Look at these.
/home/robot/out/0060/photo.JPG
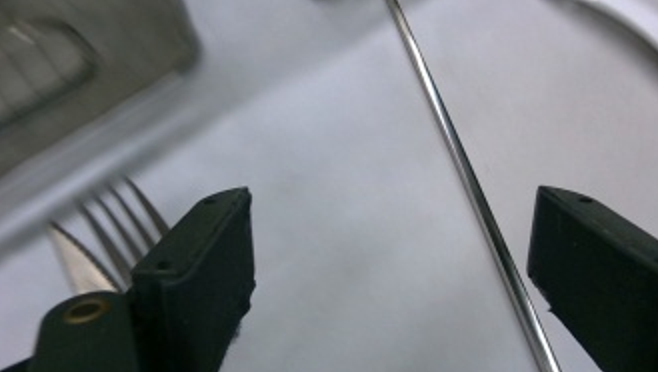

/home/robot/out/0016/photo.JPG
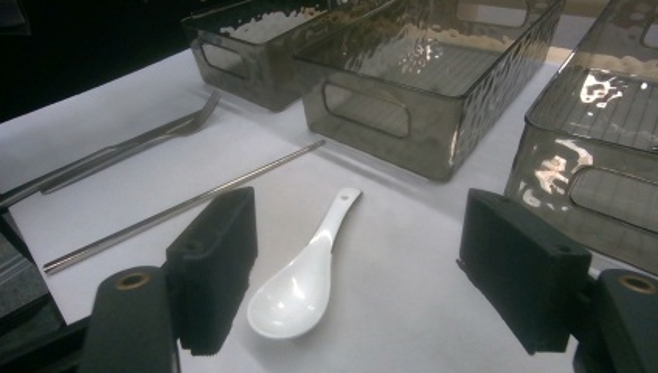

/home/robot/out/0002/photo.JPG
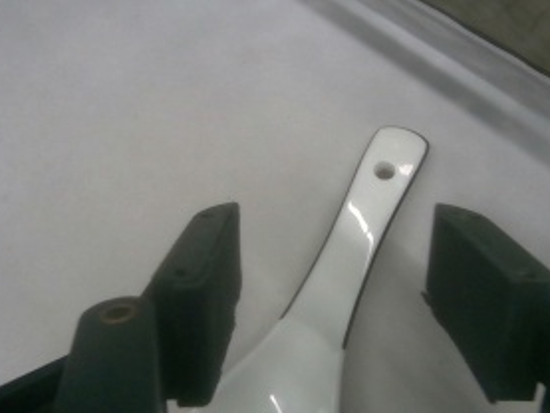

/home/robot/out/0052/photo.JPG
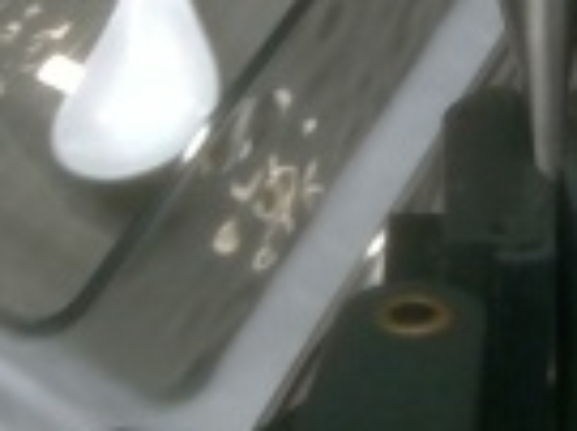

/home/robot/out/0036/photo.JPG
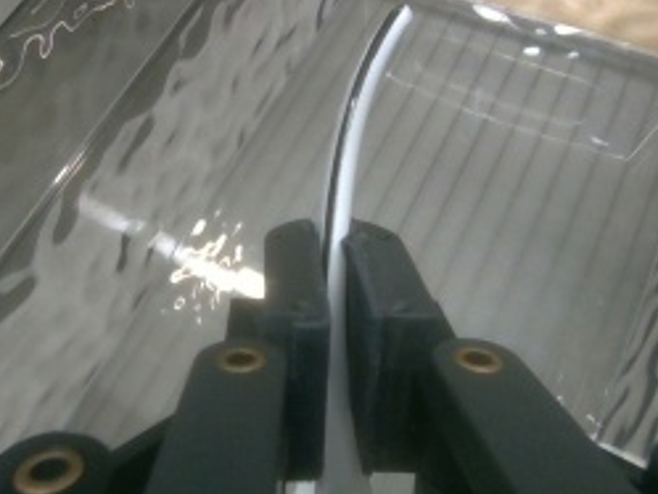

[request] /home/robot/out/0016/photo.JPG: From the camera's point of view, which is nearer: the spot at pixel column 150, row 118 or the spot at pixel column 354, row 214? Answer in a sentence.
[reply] The closer one is the spot at pixel column 354, row 214.
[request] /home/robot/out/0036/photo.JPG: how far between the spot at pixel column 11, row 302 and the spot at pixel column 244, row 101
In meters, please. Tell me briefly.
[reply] Looks like 0.110 metres.
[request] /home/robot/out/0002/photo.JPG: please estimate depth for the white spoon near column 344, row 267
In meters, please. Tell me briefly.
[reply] Maybe 0.120 metres.
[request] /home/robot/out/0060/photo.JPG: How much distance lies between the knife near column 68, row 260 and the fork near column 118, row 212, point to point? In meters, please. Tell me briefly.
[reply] Around 0.023 metres, point to point.
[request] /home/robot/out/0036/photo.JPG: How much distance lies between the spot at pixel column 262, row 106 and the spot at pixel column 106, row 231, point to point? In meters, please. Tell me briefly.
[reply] 0.089 metres or so.
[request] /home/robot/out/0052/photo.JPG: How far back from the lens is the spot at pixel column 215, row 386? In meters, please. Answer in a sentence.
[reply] The camera is 0.242 metres from the spot at pixel column 215, row 386.
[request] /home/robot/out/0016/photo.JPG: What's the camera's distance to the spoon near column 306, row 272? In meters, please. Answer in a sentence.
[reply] It's 0.214 metres away.
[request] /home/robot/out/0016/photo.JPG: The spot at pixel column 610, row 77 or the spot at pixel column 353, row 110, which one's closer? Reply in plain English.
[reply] The spot at pixel column 353, row 110, by the look of it.
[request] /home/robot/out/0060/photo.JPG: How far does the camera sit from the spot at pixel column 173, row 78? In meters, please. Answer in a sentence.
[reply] It's 0.171 metres away.
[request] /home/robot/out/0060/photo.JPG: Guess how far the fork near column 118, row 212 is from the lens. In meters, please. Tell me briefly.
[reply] 0.164 metres from the camera.
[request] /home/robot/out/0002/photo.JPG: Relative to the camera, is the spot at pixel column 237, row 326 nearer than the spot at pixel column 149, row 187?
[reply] Yes
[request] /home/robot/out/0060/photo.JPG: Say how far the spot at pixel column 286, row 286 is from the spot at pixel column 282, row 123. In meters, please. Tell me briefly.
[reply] Roughly 0.063 metres.
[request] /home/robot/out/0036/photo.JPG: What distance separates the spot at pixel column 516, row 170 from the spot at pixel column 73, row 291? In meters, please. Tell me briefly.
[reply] Around 0.158 metres, point to point.
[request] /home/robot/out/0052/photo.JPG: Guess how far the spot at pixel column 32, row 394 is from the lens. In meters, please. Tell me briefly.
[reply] 0.251 metres from the camera.
